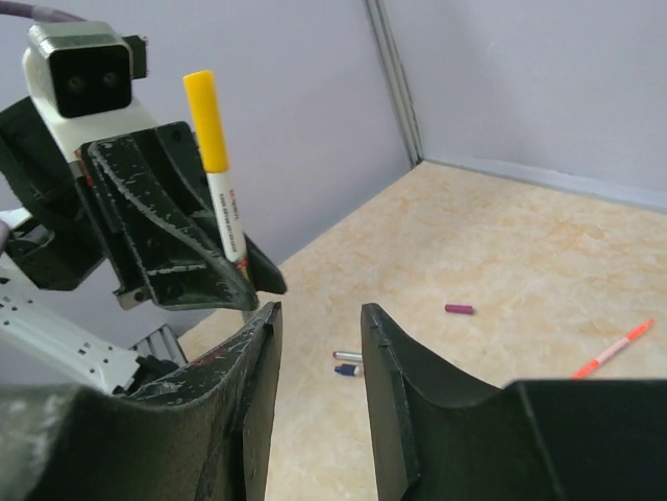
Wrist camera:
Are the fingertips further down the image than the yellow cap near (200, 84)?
Yes.
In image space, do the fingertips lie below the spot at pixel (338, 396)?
No.
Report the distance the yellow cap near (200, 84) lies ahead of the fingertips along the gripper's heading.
About 7.7 centimetres.
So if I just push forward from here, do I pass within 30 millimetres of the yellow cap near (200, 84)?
No
